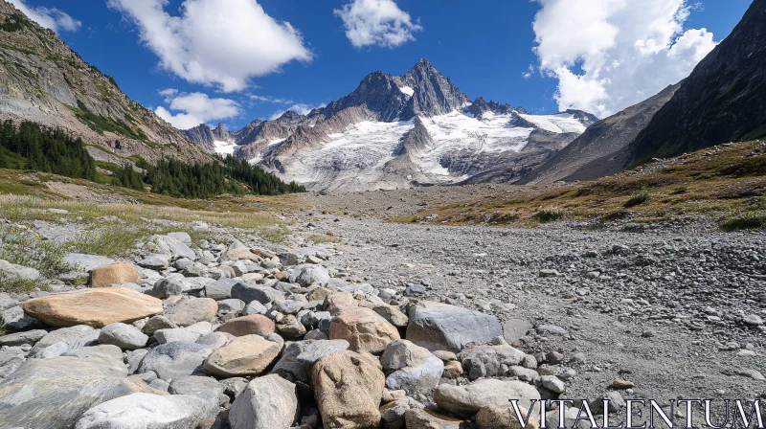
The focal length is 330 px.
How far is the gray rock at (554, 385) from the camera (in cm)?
437.1
